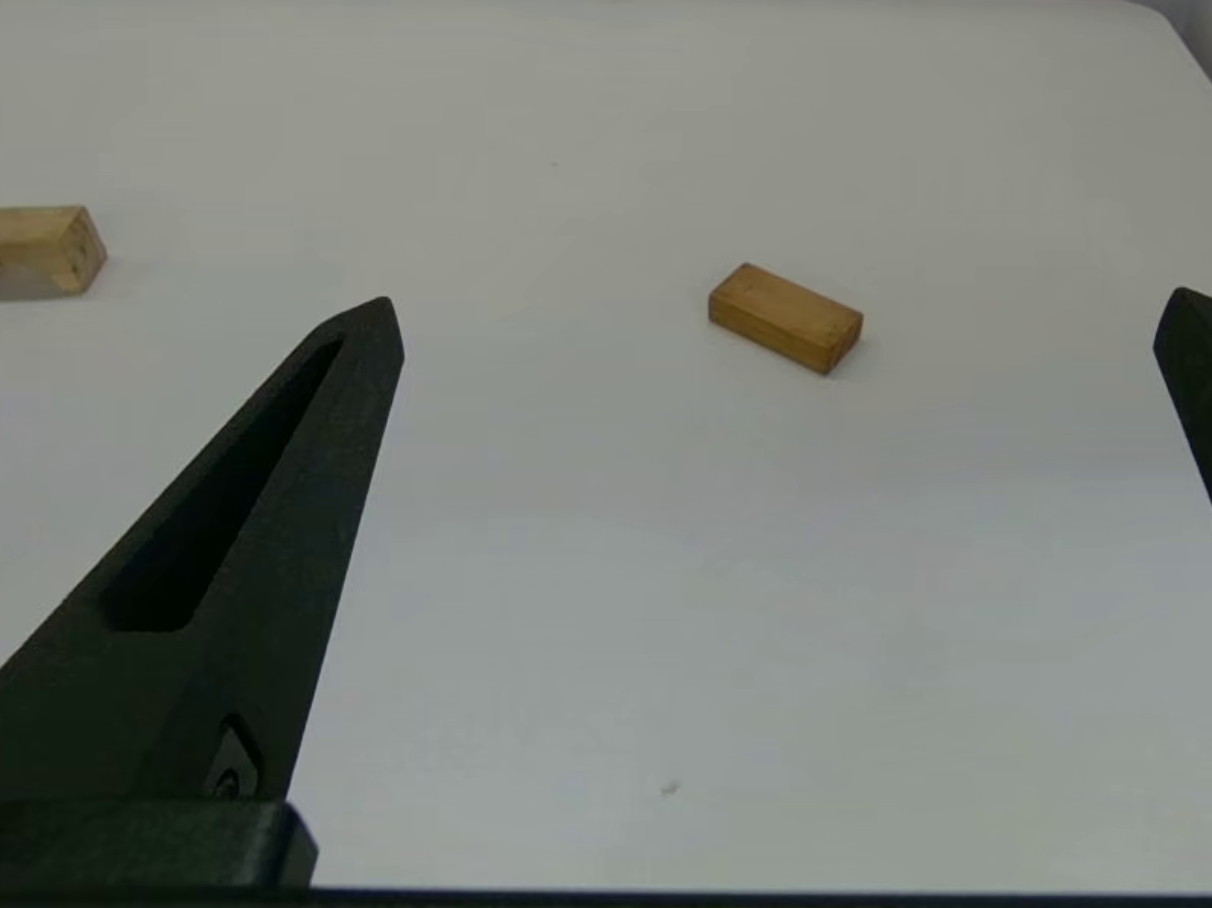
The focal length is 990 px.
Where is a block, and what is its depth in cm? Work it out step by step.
Position in the image: (800, 324)
Edges: (718, 287), (850, 347)
Size in the image = √((850 − 718)² + (347 − 287)²) = 145 px
True size ≈ 6.0 cm
Depth = focal length × true size ÷ size in the image = 990 × 6.0 ÷ 145 = 41.0 cm
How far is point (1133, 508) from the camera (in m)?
0.351
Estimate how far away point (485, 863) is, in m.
0.263
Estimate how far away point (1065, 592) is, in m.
0.326
